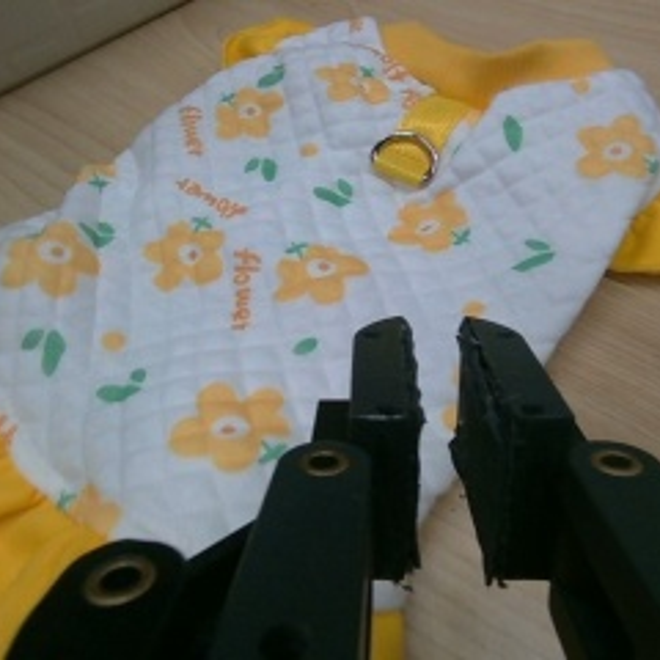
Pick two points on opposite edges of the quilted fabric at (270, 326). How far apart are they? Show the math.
Real size ≈ 23.9 cm
Edges: (37, 484), (637, 80)
Apparent size = √((637 − 37)² + (484 − 80)²) = 723 px
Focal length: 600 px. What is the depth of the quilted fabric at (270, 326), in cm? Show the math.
Distance = focal length × real size ÷ apparent size = 600 × 23.9 ÷ 723 = 19.8 cm
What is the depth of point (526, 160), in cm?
20.7
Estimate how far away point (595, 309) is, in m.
0.194
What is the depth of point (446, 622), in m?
0.139
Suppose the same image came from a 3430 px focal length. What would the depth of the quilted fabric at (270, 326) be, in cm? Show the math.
Distance = focal length × real size ÷ apparent size = 3430 × 23.9 ÷ 723 = 113.4 cm
